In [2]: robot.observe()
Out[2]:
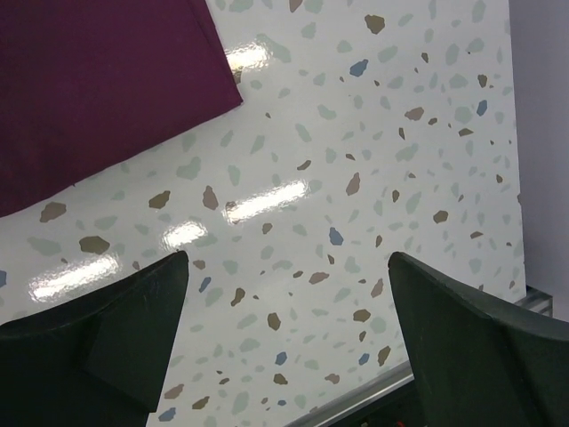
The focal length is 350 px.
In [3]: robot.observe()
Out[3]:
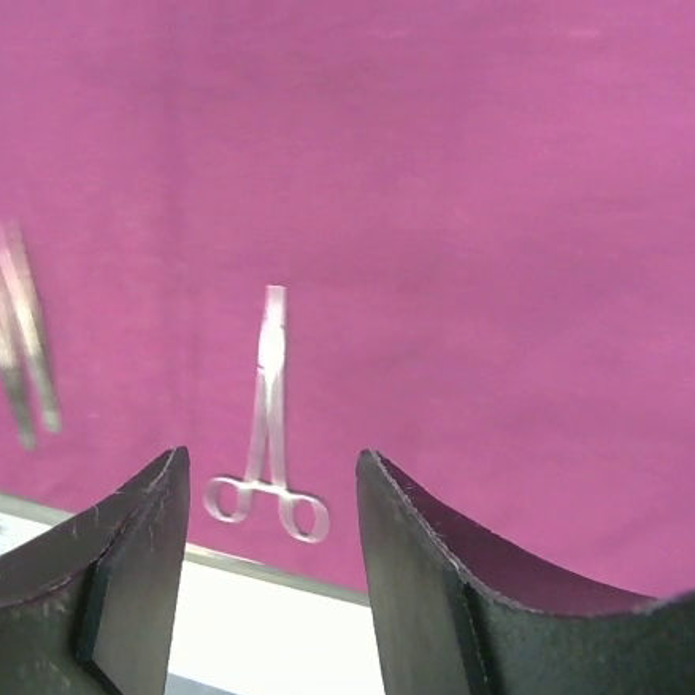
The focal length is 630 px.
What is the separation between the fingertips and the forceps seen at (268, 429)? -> Approx. 0.187 meters.
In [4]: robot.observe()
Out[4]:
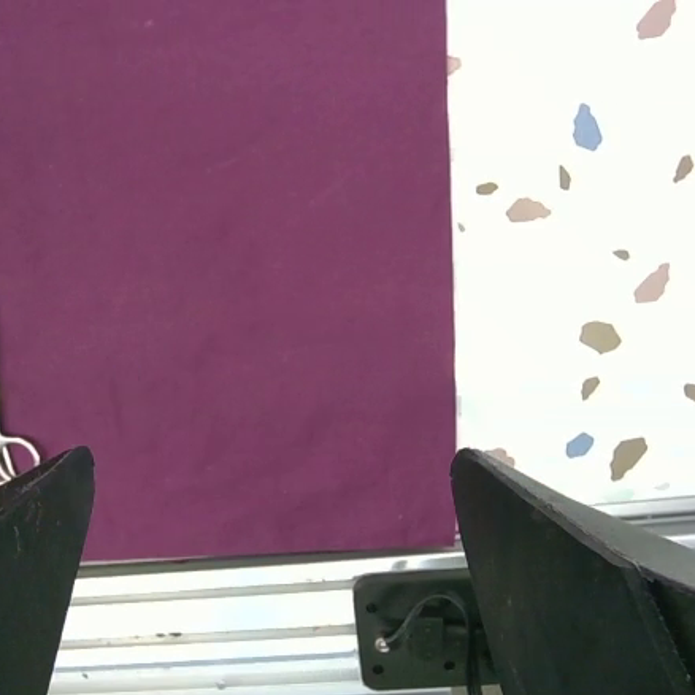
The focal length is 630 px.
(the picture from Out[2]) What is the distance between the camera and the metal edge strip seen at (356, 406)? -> Approx. 0.406 meters.
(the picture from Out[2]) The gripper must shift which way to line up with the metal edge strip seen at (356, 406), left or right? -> Right.
